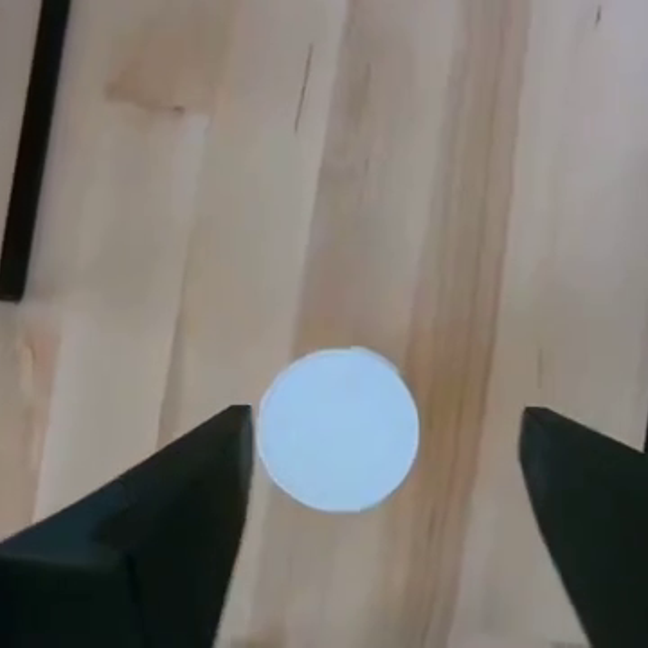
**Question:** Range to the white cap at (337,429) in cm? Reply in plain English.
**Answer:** It's about 16.2 cm away.

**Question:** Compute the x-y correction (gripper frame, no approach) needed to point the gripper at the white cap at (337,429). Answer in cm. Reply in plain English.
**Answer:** Move the gripper 1.0 cm left and 2.6 cm down.

